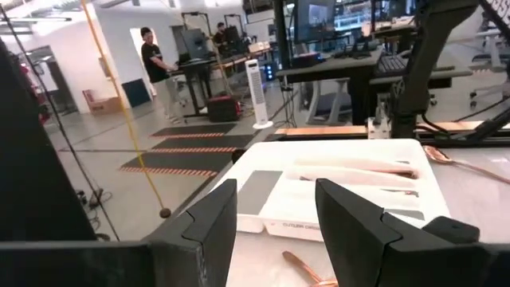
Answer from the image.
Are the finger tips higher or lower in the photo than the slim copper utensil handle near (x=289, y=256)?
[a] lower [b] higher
b
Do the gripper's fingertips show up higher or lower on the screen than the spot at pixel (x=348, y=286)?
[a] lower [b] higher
b
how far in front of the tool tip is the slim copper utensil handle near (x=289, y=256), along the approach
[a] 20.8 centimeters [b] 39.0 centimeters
a
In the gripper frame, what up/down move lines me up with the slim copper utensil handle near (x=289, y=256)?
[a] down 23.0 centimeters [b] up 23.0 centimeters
a
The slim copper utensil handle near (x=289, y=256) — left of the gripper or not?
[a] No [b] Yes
a
